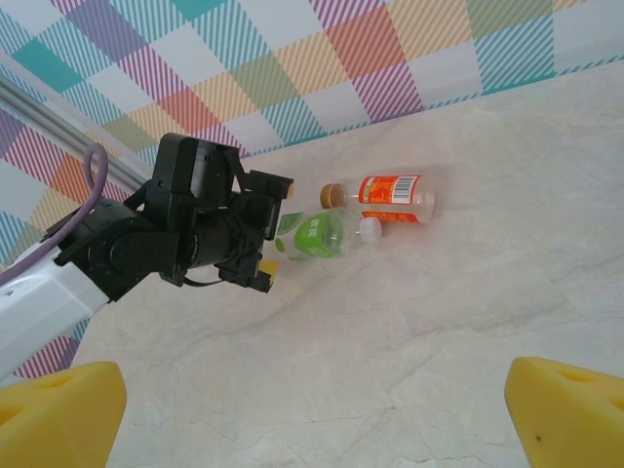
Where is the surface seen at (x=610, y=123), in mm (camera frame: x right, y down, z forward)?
(345, -127, 431)

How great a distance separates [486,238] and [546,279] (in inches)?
3.01

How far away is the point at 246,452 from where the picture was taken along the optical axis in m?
0.45

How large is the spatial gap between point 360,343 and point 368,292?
0.213 feet

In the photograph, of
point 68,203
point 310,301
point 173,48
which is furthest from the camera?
point 68,203

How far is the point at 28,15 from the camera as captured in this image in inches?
22.59

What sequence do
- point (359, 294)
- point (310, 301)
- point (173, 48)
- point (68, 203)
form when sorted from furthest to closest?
point (68, 203), point (173, 48), point (310, 301), point (359, 294)

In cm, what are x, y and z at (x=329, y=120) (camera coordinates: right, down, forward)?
(3.7, -19.8, 66.0)

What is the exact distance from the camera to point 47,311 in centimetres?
27.2

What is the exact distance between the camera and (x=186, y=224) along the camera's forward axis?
0.35 meters

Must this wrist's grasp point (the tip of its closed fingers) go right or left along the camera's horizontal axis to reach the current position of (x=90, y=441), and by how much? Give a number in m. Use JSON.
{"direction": "left", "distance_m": 0.048}

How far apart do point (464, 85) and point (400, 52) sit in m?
0.11

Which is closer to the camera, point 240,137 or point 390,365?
point 390,365

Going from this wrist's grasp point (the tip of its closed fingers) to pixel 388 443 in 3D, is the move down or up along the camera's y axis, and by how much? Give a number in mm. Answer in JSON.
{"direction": "down", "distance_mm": 175}

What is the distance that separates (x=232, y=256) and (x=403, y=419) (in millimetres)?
244

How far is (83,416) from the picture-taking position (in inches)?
3.08

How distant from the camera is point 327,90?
60.4 cm

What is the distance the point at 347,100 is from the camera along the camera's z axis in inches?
24.20

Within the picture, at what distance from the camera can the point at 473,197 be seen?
471 millimetres

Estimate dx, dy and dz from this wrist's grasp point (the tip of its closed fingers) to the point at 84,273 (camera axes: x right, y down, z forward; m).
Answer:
(-0.165, -0.007, 0.185)

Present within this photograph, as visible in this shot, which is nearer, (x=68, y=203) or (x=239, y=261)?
(x=239, y=261)

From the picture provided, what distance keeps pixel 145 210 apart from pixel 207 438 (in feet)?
1.05

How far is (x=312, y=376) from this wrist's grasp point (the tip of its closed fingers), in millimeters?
392

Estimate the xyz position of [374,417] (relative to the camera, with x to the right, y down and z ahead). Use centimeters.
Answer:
(7.1, 19.3, 40.3)

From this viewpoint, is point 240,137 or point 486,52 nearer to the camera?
point 486,52

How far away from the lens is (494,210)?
0.45 meters

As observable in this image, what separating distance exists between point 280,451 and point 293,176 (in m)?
0.41
